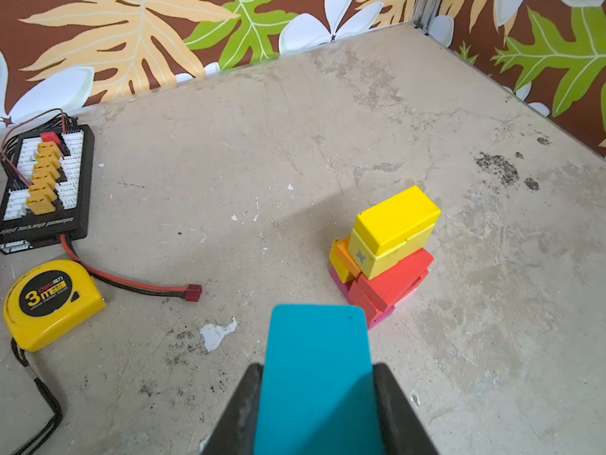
**Guess how far the point at 42,394 is from the lens. [cm] Just the number.**
25.6

**Now determine: the point at 532,310 or the teal block at 317,396, which is farther from the camera?**
point at 532,310

**Which has the larger depth value, the point at 191,426 or the point at 335,314?**
point at 191,426

**Check which of the point at 378,251 and the point at 189,212 is farther from the camera.**
point at 189,212

**Using depth, how far is the point at 42,394 from the point at 369,1? [cm] Just the number.**
66.7

**Distance from the point at 378,251 to the point at 335,314? [cm] Just the number.**
12.8

**For the log: distance between the teal block at 317,396 and the point at 532,310? [cm] Just the number.**
31.8

